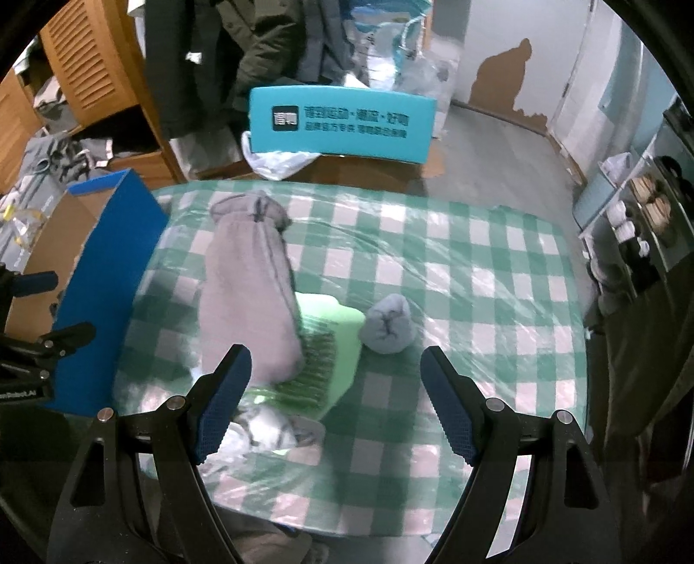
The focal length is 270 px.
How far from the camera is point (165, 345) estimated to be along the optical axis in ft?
0.843

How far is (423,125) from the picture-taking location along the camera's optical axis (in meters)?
0.409

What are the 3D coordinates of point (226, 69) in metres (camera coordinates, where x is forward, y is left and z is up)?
(0.408, 0.238, 0.457)

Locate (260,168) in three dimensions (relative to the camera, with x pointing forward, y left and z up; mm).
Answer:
(486, 150, 223)

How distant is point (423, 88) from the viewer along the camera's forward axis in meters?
0.393

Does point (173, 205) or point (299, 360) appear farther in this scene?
point (173, 205)

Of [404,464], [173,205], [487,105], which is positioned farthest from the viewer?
[487,105]

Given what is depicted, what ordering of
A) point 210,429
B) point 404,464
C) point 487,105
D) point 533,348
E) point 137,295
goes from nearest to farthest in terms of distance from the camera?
point 210,429, point 404,464, point 533,348, point 137,295, point 487,105

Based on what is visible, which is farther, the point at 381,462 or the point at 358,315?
the point at 358,315

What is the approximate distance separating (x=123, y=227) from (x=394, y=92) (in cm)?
46.7

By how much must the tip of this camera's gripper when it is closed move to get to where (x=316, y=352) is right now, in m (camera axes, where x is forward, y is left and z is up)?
(0.132, 0.020, -0.035)

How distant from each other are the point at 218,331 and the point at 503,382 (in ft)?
1.005

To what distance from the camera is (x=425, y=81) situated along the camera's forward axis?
1.261 feet

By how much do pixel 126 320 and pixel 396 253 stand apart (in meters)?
0.359

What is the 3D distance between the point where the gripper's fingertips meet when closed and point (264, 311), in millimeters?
141

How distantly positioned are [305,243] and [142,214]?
228 mm

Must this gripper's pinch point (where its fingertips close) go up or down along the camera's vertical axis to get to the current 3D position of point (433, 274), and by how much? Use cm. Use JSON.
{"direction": "up", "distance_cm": 4.4}

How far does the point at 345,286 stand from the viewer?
30.3 cm

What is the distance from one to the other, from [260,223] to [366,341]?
16.5cm

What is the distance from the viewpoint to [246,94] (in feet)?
1.287

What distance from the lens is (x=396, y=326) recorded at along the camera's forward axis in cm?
23.6

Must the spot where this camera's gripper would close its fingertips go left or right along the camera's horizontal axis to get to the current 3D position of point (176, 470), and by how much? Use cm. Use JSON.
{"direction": "left", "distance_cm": 4.0}

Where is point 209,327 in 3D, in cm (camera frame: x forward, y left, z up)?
(23.7, 12.3, -4.6)

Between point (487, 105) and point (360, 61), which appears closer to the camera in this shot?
point (360, 61)

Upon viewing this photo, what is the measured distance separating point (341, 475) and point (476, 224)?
0.334m

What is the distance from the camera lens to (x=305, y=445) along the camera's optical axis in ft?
0.623

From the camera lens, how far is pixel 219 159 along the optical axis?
753 mm
